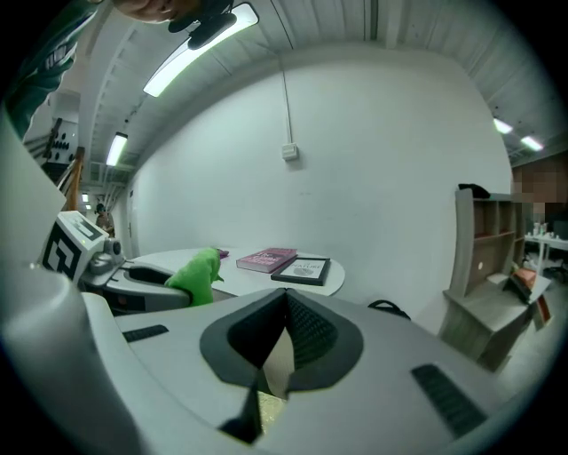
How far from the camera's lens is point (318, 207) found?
0.72 meters

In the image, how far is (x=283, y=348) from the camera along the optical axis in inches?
13.82

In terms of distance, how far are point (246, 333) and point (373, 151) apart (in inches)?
34.22

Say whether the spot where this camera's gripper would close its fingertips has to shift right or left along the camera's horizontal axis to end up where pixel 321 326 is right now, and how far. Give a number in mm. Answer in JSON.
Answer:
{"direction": "right", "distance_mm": 28}

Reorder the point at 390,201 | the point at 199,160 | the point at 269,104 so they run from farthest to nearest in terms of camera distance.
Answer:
the point at 199,160 > the point at 269,104 > the point at 390,201

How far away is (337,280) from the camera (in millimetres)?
342

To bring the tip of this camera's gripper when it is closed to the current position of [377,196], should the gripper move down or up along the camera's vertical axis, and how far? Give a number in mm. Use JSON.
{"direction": "up", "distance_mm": 205}

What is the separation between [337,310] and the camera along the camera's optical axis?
7.3 centimetres

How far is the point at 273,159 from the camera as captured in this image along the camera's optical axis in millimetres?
791

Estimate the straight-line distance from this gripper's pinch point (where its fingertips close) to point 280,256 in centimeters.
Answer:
42.4

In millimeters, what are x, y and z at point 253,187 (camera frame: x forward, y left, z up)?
(850, 210, 250)

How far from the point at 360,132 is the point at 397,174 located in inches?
12.09

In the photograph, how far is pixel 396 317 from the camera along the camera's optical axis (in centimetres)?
5.5

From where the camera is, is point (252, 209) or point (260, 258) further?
point (252, 209)

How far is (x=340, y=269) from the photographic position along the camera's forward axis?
414 millimetres

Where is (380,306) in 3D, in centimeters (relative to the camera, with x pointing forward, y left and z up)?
(51.8, -46.6, -39.4)

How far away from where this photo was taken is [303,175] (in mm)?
737

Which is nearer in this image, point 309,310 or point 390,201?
point 309,310

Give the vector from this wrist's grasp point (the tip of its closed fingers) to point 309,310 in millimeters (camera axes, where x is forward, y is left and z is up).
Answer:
(-30, -22, -1)

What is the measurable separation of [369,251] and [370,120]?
0.76 meters

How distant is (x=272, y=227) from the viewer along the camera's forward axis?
81.6 cm

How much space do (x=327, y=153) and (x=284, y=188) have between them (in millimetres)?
320

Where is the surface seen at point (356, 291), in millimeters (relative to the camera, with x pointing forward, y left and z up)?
(669, -405, -377)

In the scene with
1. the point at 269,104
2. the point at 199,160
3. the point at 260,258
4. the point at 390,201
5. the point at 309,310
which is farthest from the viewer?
the point at 199,160

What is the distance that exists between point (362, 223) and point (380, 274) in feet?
0.99

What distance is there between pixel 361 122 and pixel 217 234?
4.045 feet

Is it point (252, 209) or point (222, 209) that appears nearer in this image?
point (252, 209)
